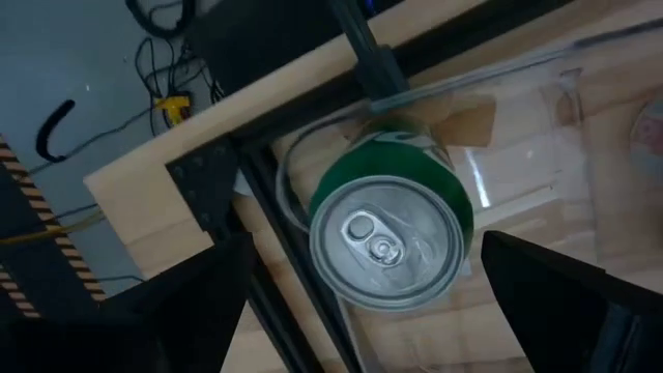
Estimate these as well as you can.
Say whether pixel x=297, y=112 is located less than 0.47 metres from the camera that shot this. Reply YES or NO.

YES.

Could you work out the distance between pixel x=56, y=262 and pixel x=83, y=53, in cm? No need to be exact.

~92 centimetres

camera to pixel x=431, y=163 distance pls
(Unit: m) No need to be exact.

That's 0.13 metres.

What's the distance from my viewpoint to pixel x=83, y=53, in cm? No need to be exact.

117 centimetres, roughly.

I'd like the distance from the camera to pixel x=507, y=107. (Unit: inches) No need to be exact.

Roughly 8 inches from the viewpoint.

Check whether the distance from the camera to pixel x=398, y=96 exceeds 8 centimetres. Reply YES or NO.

YES.

